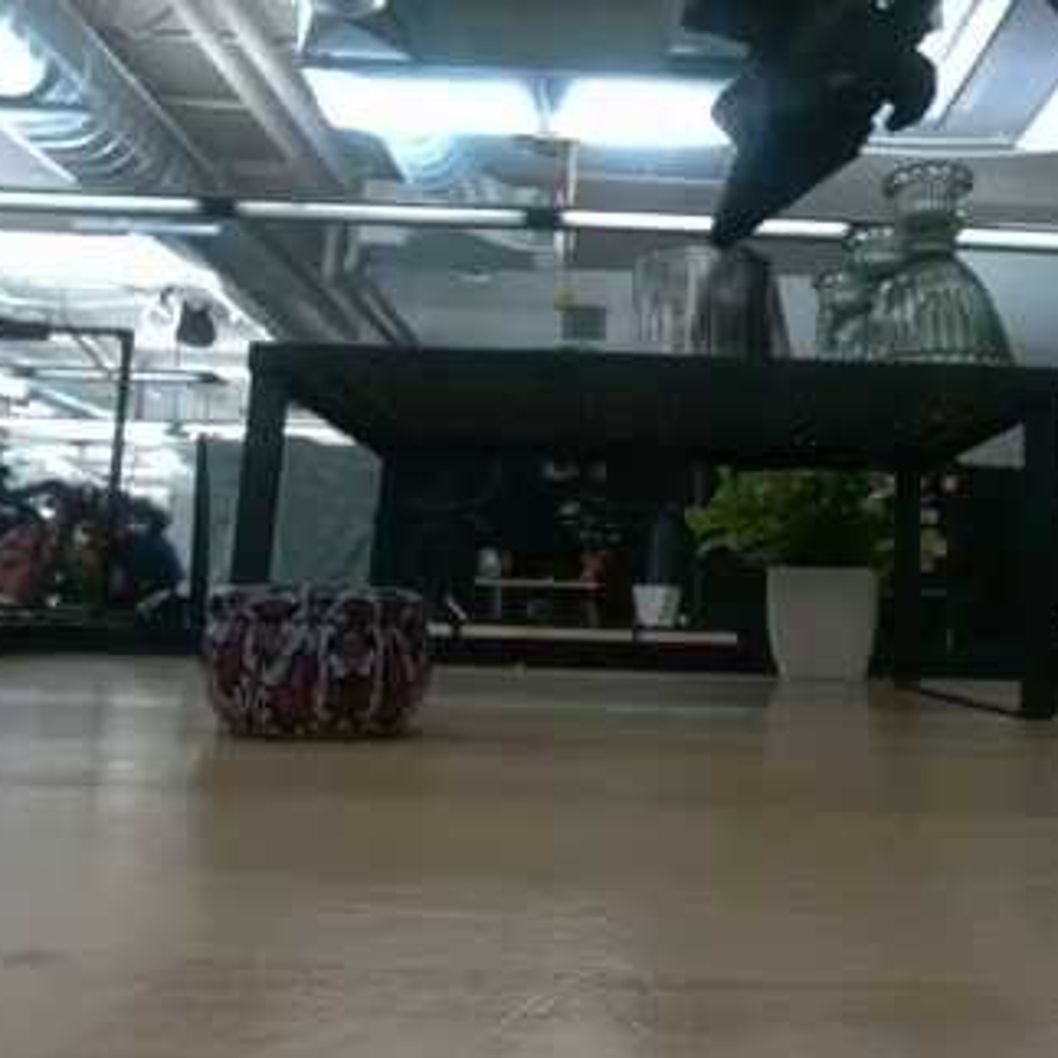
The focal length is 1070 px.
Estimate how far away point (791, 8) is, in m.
0.511
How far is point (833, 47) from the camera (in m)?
0.450
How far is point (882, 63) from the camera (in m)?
0.456
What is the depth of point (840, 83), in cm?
48.8
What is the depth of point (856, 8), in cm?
45.0
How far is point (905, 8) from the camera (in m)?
0.522
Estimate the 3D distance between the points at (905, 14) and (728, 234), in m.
0.135
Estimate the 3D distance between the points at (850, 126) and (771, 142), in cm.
3.8
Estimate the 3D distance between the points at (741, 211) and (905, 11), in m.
0.124
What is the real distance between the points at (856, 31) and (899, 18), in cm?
8.7
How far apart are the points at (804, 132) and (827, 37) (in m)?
0.078
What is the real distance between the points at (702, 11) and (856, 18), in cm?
10.5
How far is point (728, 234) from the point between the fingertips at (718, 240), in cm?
1.1
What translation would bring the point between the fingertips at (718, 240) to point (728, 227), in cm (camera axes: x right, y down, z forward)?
0.4, -0.4, -1.1
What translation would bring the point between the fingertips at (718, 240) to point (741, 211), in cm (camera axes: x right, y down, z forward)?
1.1, -1.1, -1.4
